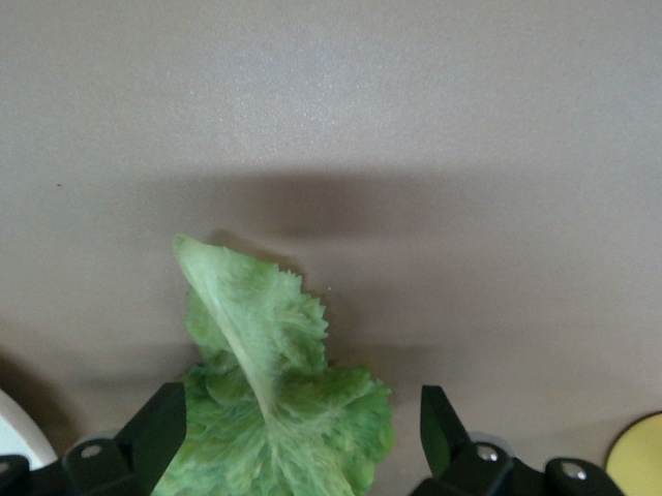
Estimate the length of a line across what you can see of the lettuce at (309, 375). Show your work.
True size: about 8.8 cm
Opposite edges: (193, 367), (380, 381)
Size in the image = sqrt((380 - 193)^2 + (381 - 367)^2) = 188 px
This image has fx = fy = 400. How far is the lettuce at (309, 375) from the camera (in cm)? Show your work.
Depth = focal length * true size / size in the image = 400 * 8.8 / 188 = 18.7 cm
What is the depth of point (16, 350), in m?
0.19
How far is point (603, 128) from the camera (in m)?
0.17
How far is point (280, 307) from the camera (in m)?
0.17
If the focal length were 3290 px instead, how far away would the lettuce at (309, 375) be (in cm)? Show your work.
Depth = focal length * true size / size in the image = 3290 * 8.8 / 188 = 154.0 cm
